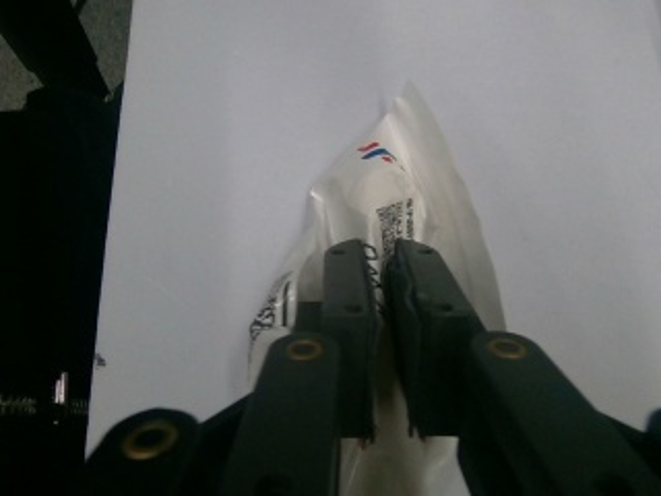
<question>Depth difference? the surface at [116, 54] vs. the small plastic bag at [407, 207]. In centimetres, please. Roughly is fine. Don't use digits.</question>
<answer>seventy-nine centimetres</answer>
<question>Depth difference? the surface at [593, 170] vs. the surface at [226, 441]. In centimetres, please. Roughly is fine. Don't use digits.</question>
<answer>six centimetres</answer>
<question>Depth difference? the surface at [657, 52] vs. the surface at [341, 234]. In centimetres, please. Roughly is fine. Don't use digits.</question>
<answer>three centimetres</answer>
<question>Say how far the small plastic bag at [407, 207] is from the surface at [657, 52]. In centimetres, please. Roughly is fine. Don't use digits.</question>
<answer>ten centimetres</answer>
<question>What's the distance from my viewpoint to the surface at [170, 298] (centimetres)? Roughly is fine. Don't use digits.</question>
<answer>eleven centimetres</answer>
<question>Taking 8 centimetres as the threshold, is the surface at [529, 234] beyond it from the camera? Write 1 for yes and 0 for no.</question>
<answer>1</answer>
